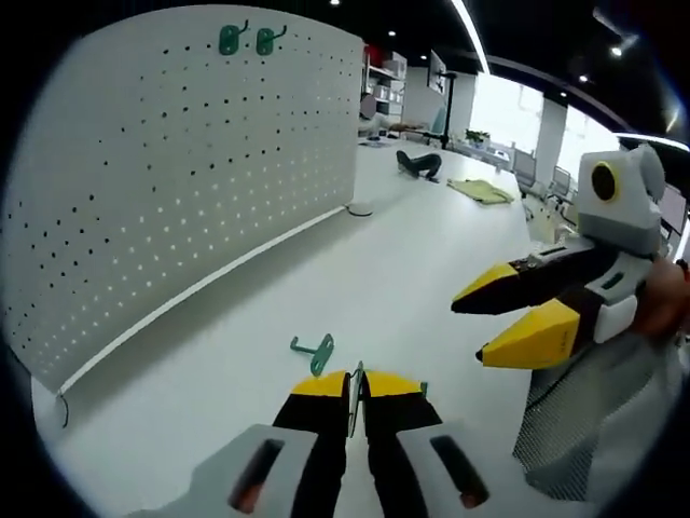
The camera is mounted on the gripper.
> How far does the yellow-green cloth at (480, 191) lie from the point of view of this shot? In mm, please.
About 684 mm
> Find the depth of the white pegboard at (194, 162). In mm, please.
About 196 mm
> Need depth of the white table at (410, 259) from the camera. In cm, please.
About 35.0 cm
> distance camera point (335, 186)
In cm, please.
About 43.0 cm
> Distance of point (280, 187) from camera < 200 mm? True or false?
False
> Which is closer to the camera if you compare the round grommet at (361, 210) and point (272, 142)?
Point (272, 142)
